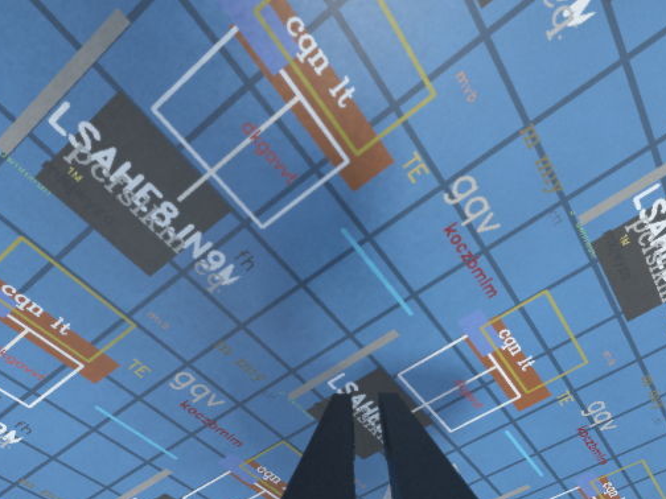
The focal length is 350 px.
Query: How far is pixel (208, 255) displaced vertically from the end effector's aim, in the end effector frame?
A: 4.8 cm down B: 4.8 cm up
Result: B
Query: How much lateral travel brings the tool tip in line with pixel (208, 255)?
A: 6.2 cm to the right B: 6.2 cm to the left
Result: B
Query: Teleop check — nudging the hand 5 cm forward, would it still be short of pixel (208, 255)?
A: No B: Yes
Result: A
